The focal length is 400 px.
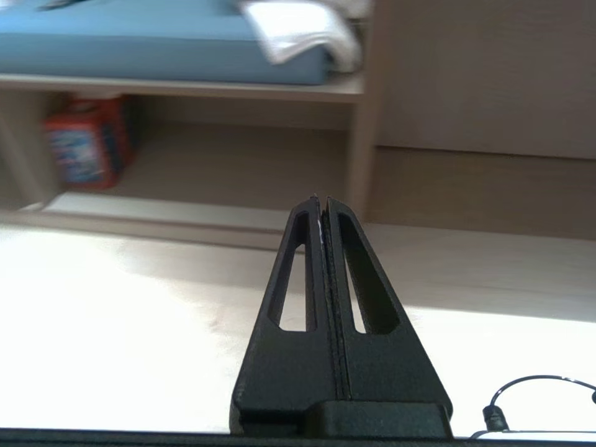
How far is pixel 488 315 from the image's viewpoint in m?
0.903

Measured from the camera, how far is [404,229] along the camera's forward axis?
110.2cm

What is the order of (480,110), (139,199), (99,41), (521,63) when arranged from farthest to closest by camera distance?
(480,110) → (521,63) → (139,199) → (99,41)

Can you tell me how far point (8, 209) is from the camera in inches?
41.47

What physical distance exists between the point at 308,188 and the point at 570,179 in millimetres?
822

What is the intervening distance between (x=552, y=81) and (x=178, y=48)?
1.057 meters

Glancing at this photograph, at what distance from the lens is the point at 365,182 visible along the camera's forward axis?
2.867 ft

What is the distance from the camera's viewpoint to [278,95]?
2.512 feet

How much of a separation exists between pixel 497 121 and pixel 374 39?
781mm

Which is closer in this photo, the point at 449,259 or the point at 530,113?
the point at 449,259

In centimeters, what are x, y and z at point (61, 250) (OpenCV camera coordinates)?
(-61.5, 7.0, 103.1)

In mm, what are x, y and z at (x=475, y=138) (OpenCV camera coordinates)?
(574, -277, 1330)

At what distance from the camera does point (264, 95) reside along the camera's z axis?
770 millimetres

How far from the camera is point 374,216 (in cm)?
113.4

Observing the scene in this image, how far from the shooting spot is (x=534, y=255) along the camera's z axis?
40.63 inches

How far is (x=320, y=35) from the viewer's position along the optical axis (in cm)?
71.5

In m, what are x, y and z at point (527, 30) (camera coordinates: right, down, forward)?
(0.621, -0.522, 1.115)

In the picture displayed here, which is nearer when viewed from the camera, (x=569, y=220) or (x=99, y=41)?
(x=99, y=41)

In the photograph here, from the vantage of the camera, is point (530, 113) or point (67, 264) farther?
point (530, 113)

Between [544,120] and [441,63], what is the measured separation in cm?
37.9

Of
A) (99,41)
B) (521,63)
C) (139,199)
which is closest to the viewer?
(99,41)

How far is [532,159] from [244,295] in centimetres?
103.5

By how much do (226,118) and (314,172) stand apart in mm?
396
